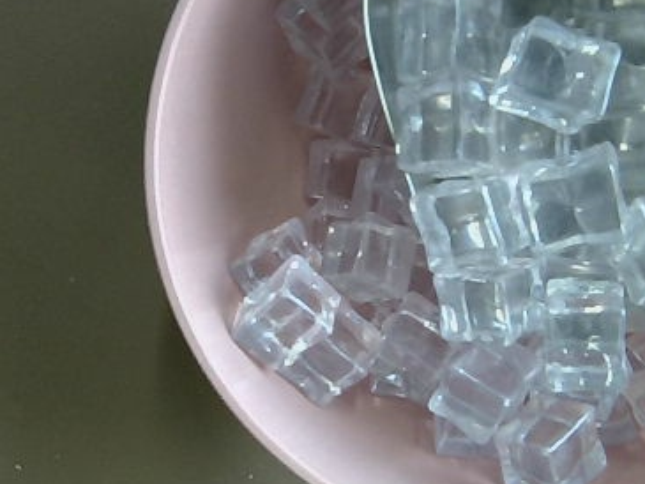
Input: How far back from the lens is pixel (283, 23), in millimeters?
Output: 259 mm.
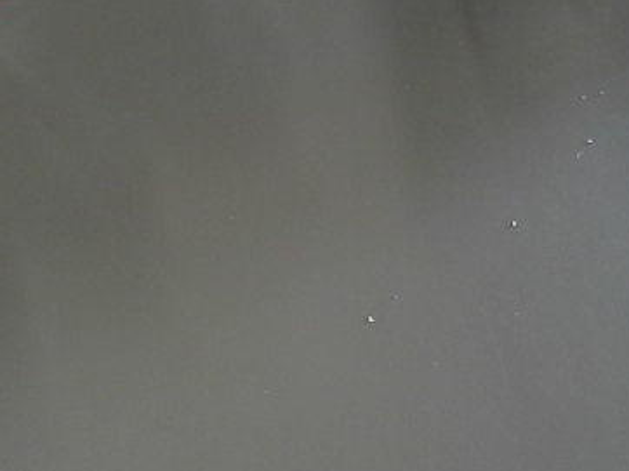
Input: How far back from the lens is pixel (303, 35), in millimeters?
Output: 350 mm.
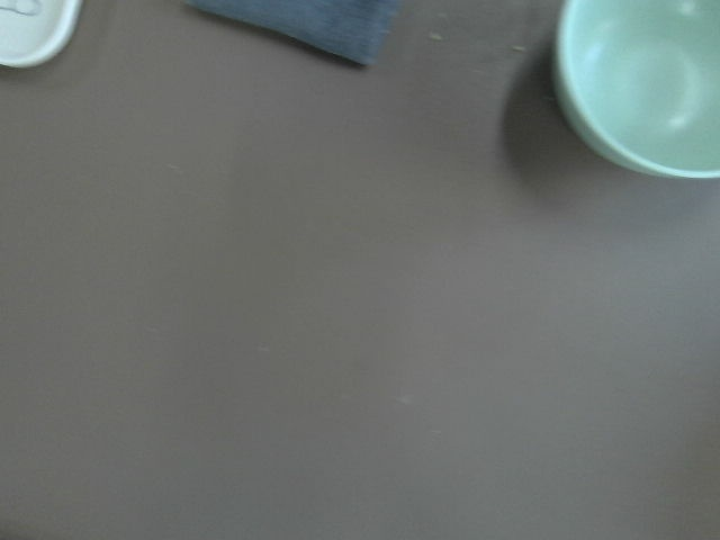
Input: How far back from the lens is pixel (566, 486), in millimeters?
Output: 300 mm.
